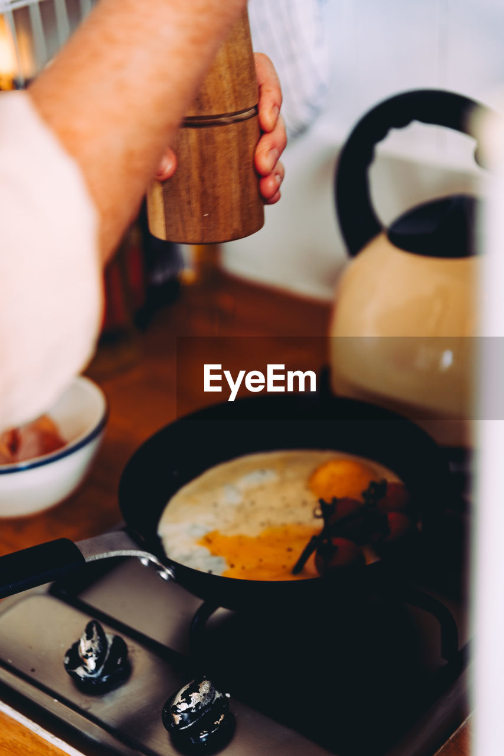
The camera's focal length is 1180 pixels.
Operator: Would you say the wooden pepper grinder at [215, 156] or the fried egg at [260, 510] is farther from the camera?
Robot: The fried egg
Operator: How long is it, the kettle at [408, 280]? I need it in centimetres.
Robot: Approx. 23.5 cm
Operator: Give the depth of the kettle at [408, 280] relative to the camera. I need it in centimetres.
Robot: Approx. 84.6 cm
